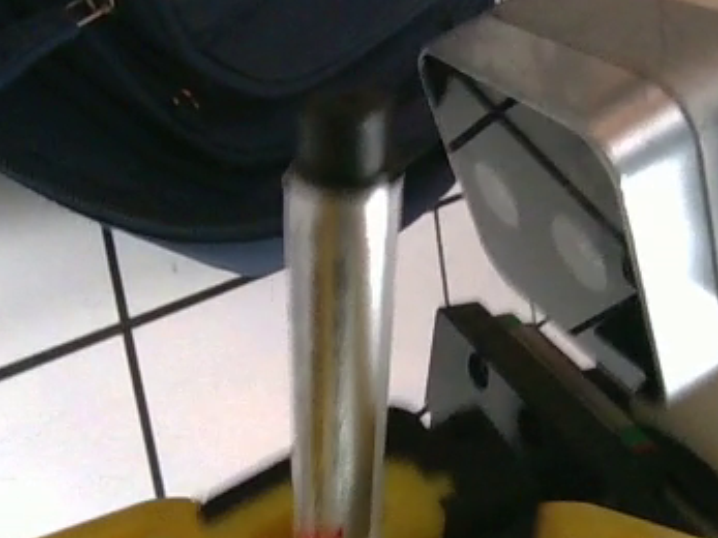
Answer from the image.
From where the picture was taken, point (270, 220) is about 26 cm away.
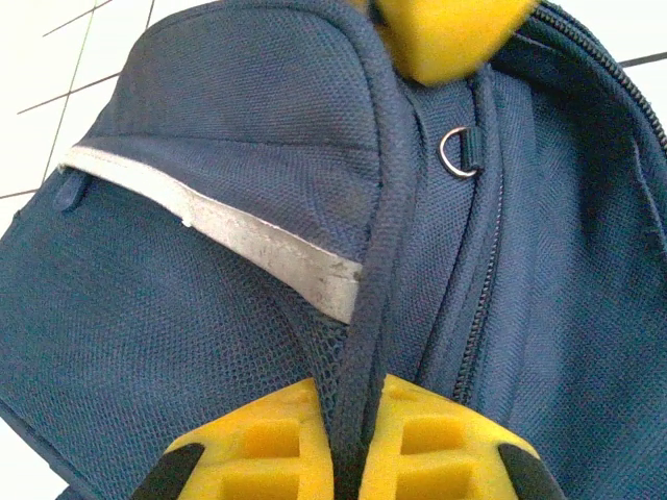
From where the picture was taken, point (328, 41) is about 9 cm away.
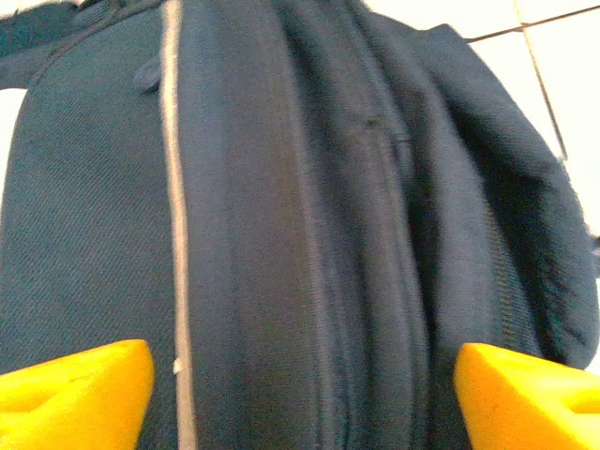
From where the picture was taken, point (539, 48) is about 19 cm away.
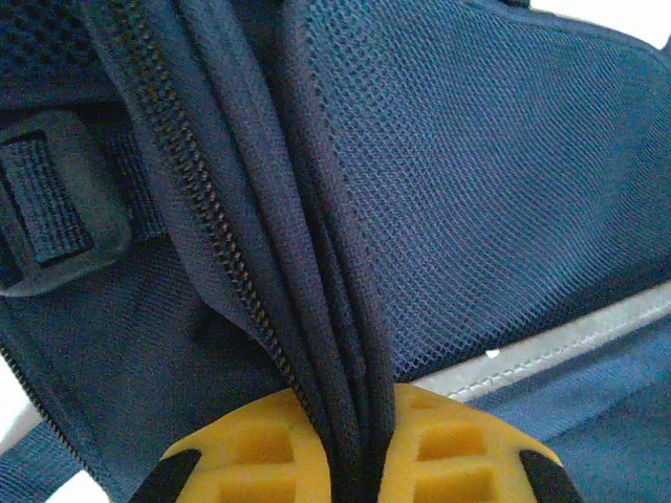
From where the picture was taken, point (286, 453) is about 7 cm away.
